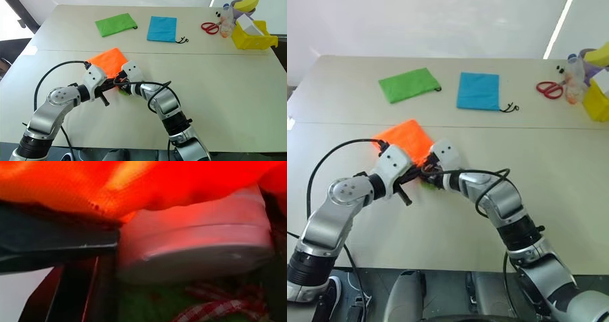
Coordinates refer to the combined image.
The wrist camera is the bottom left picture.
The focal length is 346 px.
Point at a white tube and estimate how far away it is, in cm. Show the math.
Pixel: (194, 234)
Opposite edges: (119, 257), (269, 226)
Apparent span = sqrt((269 - 119)^2 + (257 - 226)^2) = 153 px
True span ≈ 3.3 cm
Depth = focal length * true span / apparent span = 346 * 3.3 / 153 = 7.5 cm
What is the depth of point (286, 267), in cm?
7.2
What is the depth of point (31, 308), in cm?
6.5
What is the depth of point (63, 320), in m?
0.061
